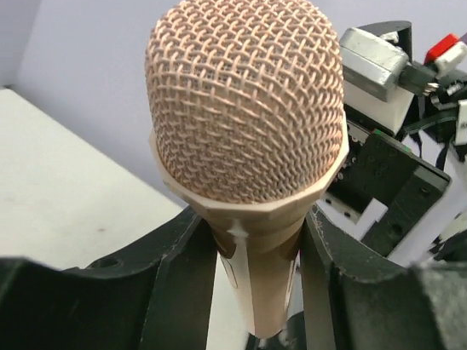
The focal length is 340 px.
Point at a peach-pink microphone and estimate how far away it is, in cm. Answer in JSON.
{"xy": [244, 64], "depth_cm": 6.3}
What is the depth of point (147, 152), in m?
0.77
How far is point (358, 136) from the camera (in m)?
0.25
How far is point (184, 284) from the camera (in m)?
0.09
